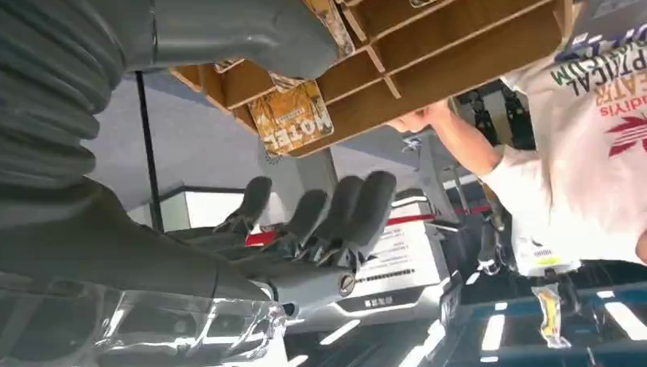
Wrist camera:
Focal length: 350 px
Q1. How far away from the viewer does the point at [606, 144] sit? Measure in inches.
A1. 27.5

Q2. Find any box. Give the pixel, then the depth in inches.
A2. [459, 57], 8.4 in

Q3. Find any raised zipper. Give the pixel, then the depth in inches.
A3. not in this picture

